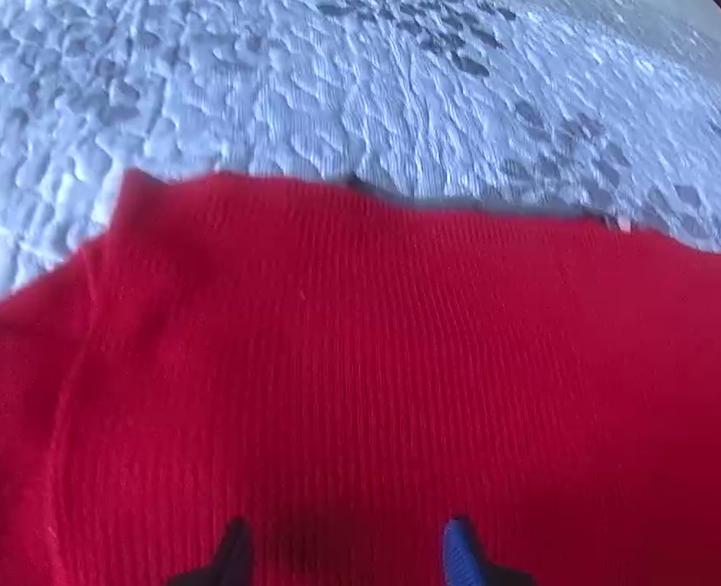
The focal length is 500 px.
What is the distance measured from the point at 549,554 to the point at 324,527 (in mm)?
81

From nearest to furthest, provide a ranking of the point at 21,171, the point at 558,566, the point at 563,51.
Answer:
the point at 558,566 → the point at 21,171 → the point at 563,51

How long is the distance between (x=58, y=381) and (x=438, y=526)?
13.6 centimetres

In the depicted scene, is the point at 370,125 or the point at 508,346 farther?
the point at 370,125

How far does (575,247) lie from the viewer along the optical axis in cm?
25.0

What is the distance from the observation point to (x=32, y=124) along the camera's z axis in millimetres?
226

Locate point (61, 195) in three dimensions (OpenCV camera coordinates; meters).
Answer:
(-0.138, -0.053, 0.205)

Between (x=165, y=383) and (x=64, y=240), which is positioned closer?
(x=165, y=383)

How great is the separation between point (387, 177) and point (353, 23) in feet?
0.551

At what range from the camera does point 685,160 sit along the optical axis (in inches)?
13.43

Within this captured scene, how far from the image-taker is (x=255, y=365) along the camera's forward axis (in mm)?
163

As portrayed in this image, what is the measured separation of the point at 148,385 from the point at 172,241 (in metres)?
0.062

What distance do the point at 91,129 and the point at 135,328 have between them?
0.140m

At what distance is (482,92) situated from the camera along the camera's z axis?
322 millimetres

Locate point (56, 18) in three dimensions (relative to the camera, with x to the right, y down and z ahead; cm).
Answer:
(-21.5, -21.8, 28.2)

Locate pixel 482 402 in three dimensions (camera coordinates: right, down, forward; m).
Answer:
(0.045, 0.039, 0.178)

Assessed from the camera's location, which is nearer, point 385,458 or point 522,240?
point 385,458

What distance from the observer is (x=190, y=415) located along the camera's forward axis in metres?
0.147

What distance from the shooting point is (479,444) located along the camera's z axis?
6.62 inches

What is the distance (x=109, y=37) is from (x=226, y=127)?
5.39 inches

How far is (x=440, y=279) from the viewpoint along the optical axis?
210 millimetres

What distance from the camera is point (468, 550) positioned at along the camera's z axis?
0.320 feet

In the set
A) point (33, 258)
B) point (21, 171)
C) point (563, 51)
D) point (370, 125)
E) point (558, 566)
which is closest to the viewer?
point (558, 566)
